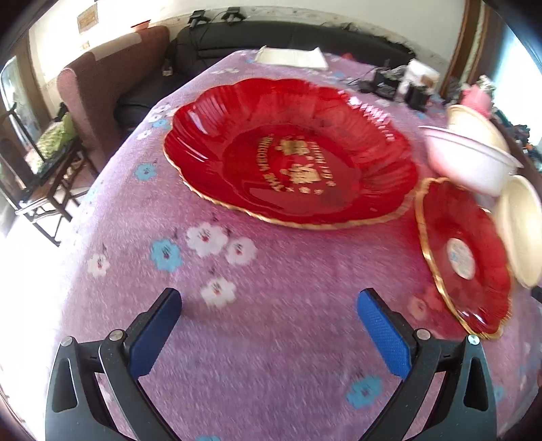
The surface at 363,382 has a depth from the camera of 8.9 cm.
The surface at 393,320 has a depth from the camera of 7.3 cm.
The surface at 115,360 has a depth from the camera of 4.5 cm.
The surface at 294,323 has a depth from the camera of 10.9 cm.
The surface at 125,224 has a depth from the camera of 12.8 cm.
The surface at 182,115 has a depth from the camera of 14.2 cm.
